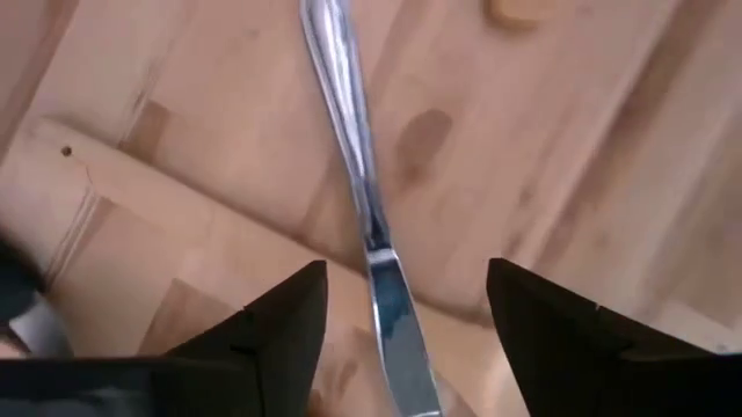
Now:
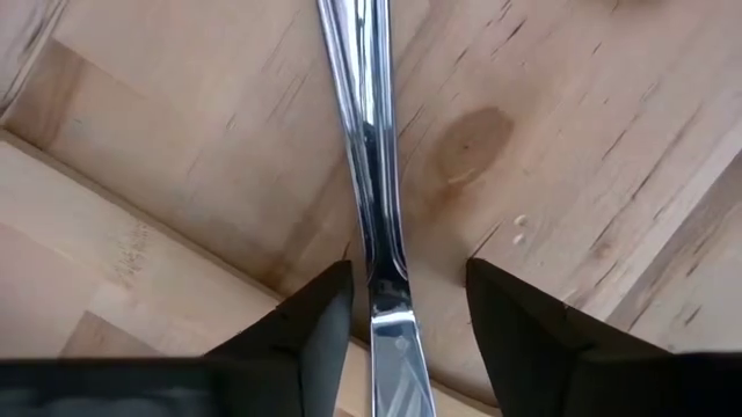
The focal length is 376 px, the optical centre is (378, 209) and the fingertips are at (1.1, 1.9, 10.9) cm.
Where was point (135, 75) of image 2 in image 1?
[199, 115]
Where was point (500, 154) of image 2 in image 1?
[443, 141]
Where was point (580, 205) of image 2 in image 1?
[504, 170]
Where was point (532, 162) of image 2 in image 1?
[466, 144]
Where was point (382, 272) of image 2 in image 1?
[371, 231]
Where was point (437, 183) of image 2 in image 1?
[403, 165]
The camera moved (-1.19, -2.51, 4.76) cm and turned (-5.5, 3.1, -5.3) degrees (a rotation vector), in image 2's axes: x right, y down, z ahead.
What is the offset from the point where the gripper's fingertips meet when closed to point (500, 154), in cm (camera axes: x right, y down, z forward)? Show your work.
In image 1: (443, 141)
Lens distortion: small
With the camera's turn undone = (443, 141) rotated by (5.5, -3.1, 5.3) degrees = (431, 109)
Shift in x = 431 - 500 = -69 px
Pixels from centre = 431 - 378 = 53 px
Depth = (focal length * move right - pixels from centre * move ahead) / shift = (376 * (-1.19) - 53 * 4.76) / (-69) = (-447.44 - 252.28) / (-69) = -699.72 / (-69) = 10.1 cm
Right of the camera = (x - centre x) * depth / focal length = (500 - 378) * 10.1 / 376 = 3.3 cm
Down from the camera = (y - centre y) * depth / focal length = (154 - 209) * 10.1 / 376 = -1.5 cm
Offset = (right, down, depth) - fingertips = (3.3, -1.5, 10.1) - (1.1, 1.9, 10.9) = (2.2, -3.4, -0.8) cm
Is that point where the fingertips would close? no
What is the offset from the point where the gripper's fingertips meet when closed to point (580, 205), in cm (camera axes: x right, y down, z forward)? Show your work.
In image 1: (504, 170)
Lens distortion: small
With the camera's turn undone = (504, 170) rotated by (5.5, -3.1, 5.3) degrees = (488, 145)
Shift in x = 488 - 580 = -92 px
Pixels from centre = 488 - 378 = 110 px
Depth = (focal length * move right - pixels from centre * move ahead) / shift = (376 * (-1.19) - 110 * 4.76) / (-92) = (-447.44 - 523.6) / (-92) = -971.04 / (-92) = 10.6 cm
Right of the camera = (x - centre x) * depth / focal length = (580 - 378) * 10.6 / 376 = 5.7 cm
Down from the camera = (y - centre y) * depth / focal length = (205 - 209) * 10.6 / 376 = -0.1 cm
Offset = (right, down, depth) - fingertips = (5.7, -0.1, 10.6) - (1.1, 1.9, 10.9) = (4.6, -2.0, -0.3) cm
Is that point where the fingertips would close? no
